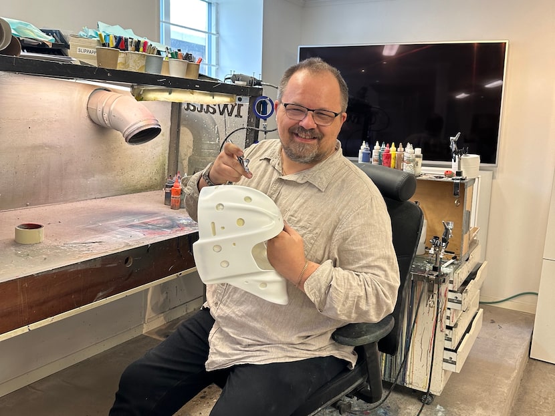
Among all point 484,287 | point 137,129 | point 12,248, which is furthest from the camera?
point 484,287

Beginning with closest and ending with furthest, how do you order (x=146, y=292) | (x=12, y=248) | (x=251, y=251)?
(x=251, y=251) < (x=12, y=248) < (x=146, y=292)

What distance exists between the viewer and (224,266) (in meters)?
1.29

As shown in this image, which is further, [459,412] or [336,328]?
[459,412]

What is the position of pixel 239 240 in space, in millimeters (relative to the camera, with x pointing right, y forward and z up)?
(-94, 1272, -82)

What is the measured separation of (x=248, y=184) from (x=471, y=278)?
4.34 ft

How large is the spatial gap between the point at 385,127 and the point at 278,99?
2347 mm

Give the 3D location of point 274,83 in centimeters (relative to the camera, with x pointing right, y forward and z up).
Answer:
(-2, 394, 96)

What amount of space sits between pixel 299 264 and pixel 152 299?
1.85 m

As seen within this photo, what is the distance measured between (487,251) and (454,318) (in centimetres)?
166

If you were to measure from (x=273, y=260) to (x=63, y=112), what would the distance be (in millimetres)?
1403

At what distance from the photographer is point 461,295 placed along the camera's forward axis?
212 centimetres

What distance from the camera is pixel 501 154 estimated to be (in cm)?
348

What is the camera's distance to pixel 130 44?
1.92 metres

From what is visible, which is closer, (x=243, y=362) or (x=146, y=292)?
(x=243, y=362)

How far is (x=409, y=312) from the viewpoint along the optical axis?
222 centimetres

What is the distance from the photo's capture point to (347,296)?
129 cm

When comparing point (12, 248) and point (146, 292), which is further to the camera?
point (146, 292)

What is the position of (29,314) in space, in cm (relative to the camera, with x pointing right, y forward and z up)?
(-70, 145, -30)

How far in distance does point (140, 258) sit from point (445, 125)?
253cm

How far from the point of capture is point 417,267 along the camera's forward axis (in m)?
2.16

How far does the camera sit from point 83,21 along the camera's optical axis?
2.41 metres

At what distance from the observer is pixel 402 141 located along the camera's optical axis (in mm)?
3686
